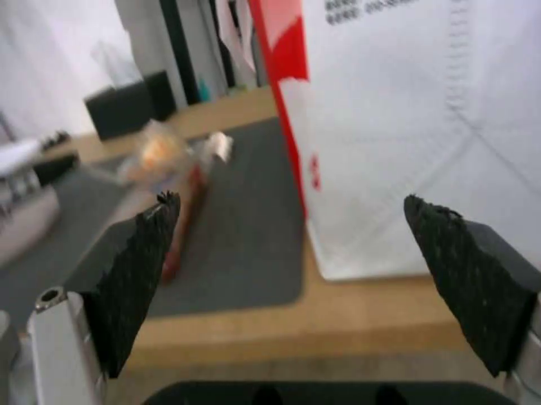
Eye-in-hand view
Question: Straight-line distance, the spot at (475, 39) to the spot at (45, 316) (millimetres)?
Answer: Approximately 212 millimeters.

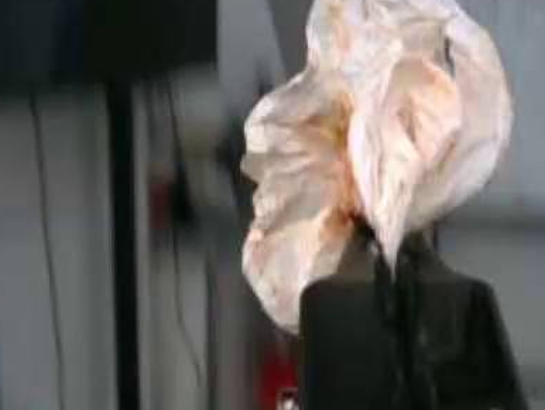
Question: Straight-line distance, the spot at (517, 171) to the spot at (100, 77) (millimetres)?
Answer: Approximately 1799 millimeters.

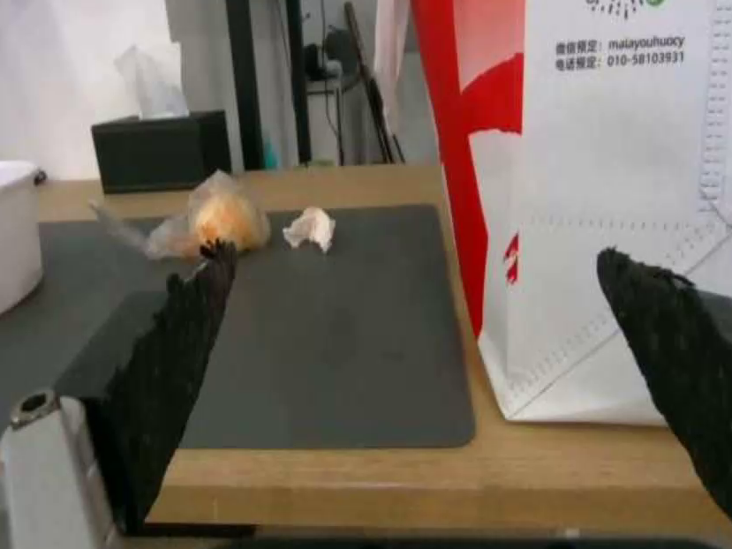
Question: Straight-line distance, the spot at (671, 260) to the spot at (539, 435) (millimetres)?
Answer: Approximately 107 millimeters.

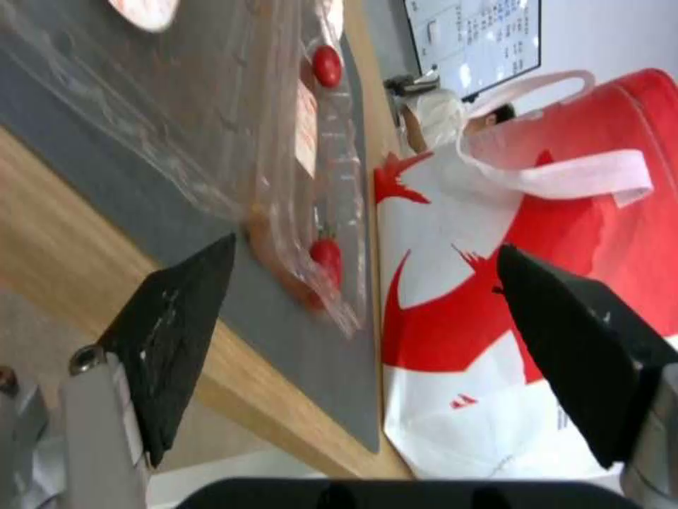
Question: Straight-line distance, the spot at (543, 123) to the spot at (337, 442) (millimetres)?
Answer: Approximately 278 millimeters.

